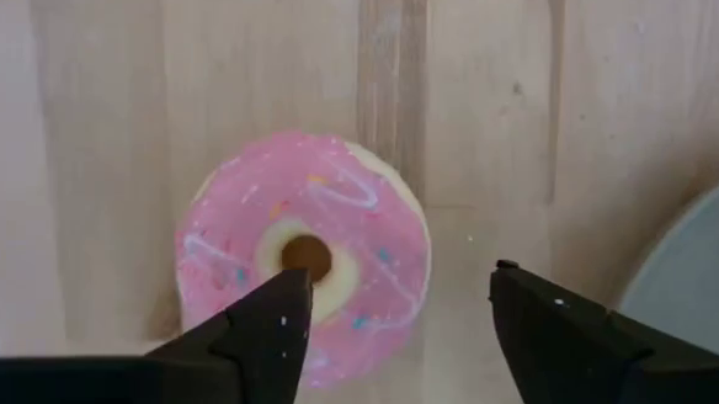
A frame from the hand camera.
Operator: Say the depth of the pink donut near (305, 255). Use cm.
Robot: 14.1 cm
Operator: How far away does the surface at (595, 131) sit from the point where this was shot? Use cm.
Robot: 15.0 cm
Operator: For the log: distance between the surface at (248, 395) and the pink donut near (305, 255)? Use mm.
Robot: 81 mm
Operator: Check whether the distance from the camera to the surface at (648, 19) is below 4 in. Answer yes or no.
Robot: No
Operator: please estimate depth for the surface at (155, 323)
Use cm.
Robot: 16.6 cm
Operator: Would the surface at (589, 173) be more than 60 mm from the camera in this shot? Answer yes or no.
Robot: Yes
